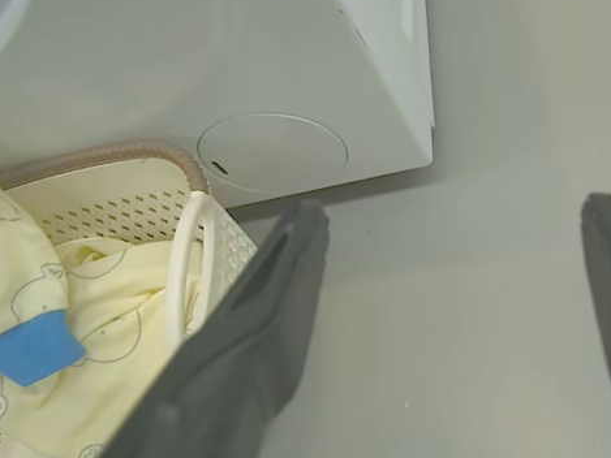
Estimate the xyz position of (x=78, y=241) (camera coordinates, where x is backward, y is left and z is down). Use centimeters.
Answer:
(-58.8, 18.0, 0.9)

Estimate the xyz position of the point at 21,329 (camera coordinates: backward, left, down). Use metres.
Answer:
(-0.527, 0.198, 0.071)

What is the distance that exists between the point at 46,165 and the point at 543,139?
15.23 inches

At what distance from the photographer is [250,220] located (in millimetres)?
608

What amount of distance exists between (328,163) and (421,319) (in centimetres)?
14.3

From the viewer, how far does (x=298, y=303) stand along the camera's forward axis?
9.9cm

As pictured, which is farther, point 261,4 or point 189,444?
point 261,4

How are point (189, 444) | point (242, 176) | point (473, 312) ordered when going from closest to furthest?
point (189, 444) → point (473, 312) → point (242, 176)

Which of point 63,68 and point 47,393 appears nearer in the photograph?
point 63,68

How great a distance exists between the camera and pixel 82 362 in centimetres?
55.1

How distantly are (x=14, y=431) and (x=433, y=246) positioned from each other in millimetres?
342

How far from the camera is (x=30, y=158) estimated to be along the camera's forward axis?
20.92 inches

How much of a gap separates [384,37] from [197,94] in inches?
5.20

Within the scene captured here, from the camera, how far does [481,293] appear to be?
0.484m

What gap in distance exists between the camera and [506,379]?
447mm

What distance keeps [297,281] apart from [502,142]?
0.478 metres

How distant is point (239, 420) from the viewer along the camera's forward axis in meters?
0.082

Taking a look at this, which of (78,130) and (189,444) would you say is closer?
(189,444)

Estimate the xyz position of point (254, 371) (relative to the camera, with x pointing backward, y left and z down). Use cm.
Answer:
(-8.8, 0.6, 1.8)

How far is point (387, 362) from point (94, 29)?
29.8 centimetres

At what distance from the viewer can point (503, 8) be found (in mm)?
612

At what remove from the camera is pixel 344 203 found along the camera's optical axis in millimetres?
580

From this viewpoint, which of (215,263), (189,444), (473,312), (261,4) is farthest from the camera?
(473,312)
